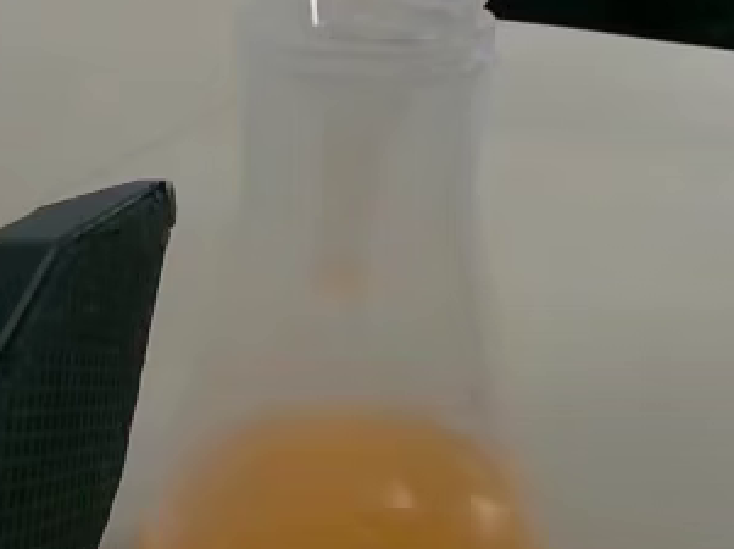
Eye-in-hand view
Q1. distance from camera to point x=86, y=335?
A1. 8.0 cm

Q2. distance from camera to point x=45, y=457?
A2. 7.2 cm

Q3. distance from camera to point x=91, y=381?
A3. 8.0 cm

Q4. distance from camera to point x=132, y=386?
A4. 9.2 cm

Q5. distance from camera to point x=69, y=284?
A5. 7.6 cm

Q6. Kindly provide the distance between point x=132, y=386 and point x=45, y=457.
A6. 2.0 cm

